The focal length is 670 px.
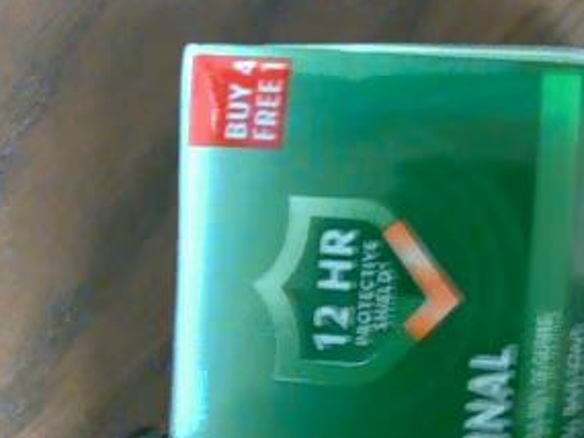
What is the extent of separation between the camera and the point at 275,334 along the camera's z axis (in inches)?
3.07

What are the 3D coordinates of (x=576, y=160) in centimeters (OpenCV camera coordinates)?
(3.2, -0.7, 7.1)

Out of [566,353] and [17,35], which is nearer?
[566,353]

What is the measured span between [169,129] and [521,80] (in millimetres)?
62

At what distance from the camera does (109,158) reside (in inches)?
4.57

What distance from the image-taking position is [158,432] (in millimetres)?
106

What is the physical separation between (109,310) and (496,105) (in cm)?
7.4

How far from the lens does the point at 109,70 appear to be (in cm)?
11.7

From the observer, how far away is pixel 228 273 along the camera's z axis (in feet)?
0.26

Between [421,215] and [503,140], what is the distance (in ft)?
0.04

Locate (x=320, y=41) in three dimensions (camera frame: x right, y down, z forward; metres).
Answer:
(0.005, -0.028, 0.108)

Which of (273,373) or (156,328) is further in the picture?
(156,328)

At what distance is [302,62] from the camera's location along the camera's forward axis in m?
0.08

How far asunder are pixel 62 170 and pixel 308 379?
0.207 feet

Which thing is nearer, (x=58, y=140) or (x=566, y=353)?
(x=566, y=353)

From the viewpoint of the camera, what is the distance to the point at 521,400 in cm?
7.1

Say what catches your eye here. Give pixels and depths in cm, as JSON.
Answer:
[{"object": "green soap box", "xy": [406, 330], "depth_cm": 7.4}]

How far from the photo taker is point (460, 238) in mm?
73
